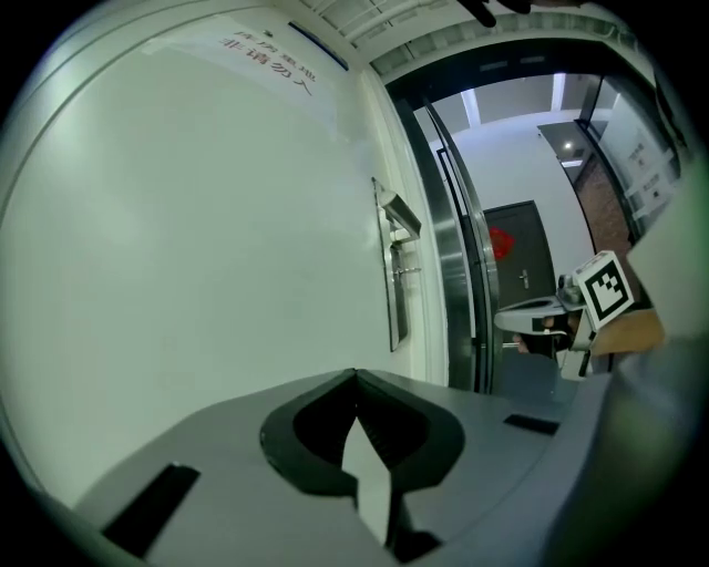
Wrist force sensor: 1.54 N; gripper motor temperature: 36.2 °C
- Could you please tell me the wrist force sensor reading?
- 1.54 N
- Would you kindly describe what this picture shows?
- A grey and black gripper points towards a white door with a metal handle and Chinese text on a sign, while on the right another device with a black-and-white square marker is visible in front of a doorway leading to a dark door with a red decoration.
- The point at 218,308 vs the point at 495,195, which is nearer the lens? Tell me briefly.
- The point at 218,308, by the look of it.
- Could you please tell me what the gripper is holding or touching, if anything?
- Nothing that can be seen
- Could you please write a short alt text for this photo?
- A fisheye view from a gripper facing a white door with a metal handle, beside a glass doorway.
- Estimate how far from the lens the point at 259,174 is. I need it in cm. Tell me briefly.
- Approximately 13.1 cm.
- So which is further, the point at 478,153 or the point at pixel 409,269? Tell me briefly.
- It would be the point at 478,153.
